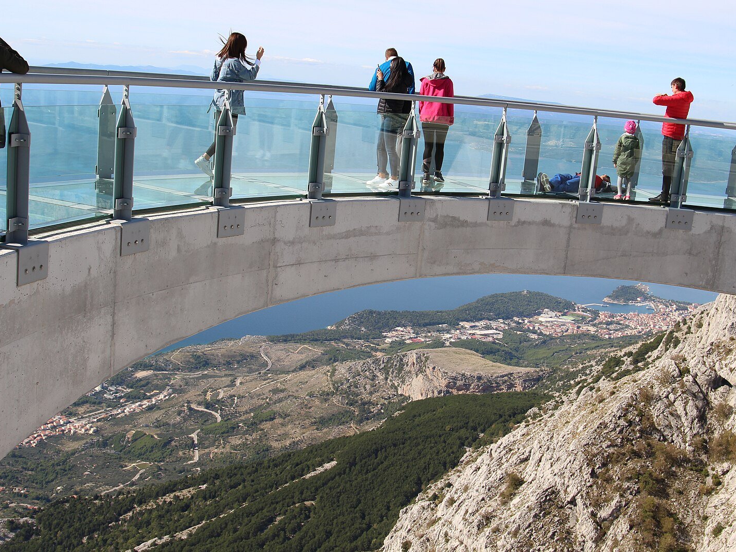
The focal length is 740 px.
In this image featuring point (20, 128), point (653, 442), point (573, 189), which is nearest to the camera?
point (20, 128)

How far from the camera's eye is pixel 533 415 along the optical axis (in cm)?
6458

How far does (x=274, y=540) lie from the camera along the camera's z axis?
7191cm

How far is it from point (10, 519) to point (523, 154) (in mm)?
79790

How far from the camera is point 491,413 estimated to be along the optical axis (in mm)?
76019

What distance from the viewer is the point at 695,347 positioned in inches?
2108

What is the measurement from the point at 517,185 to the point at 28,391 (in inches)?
318

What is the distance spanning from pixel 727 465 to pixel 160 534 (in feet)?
188

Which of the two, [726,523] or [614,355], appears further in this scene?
[614,355]

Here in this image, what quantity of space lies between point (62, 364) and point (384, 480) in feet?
235

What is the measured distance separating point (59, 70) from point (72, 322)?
19.7 ft

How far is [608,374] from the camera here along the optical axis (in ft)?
214

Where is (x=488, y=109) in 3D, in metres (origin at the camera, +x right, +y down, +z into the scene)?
(1.81, -2.50, 11.10)

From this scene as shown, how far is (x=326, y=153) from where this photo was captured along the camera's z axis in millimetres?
9478

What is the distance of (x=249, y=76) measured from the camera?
9.27 metres

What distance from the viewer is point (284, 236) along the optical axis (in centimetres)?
928

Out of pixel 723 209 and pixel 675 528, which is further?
pixel 675 528

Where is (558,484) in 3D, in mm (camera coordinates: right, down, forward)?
(9997, 10962, 38903)

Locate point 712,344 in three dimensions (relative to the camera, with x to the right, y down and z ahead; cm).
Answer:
(2287, 455, 4901)

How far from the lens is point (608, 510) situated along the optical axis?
35585 mm

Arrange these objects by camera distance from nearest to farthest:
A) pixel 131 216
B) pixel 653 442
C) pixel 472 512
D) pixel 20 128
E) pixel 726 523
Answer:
pixel 20 128, pixel 131 216, pixel 726 523, pixel 653 442, pixel 472 512

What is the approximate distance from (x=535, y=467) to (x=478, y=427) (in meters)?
31.7

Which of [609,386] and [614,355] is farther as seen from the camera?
[614,355]
